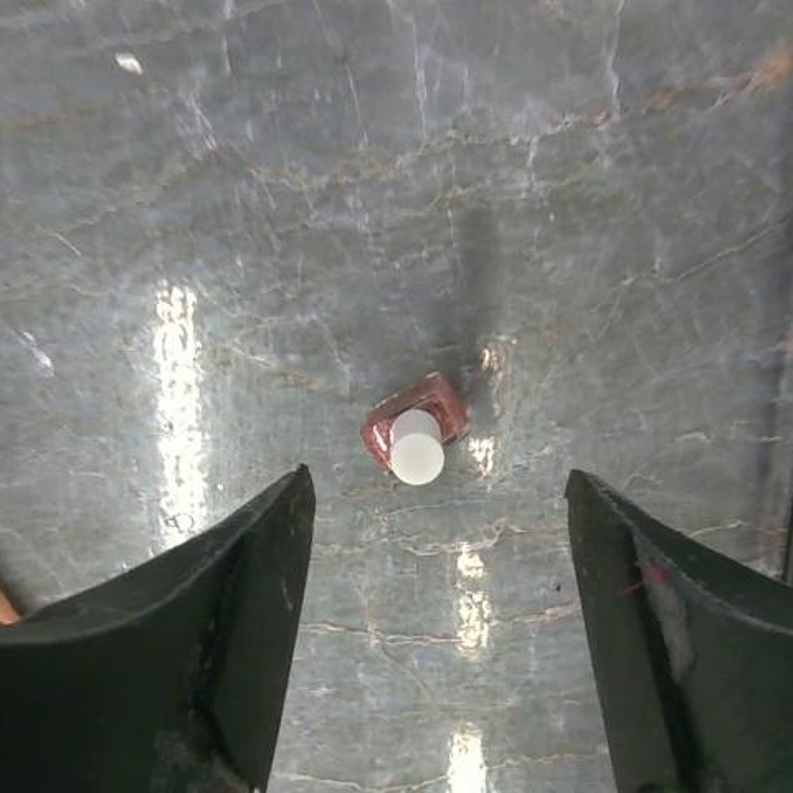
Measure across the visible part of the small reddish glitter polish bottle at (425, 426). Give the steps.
Physical span ~ 3.6 cm
Edges: (378, 462), (461, 400)
Span in pixels = sqrt((461 - 378)**2 + (462 - 400)**2) = 104 px
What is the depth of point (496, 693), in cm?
27.4
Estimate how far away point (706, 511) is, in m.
0.27
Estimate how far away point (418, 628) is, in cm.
26.6
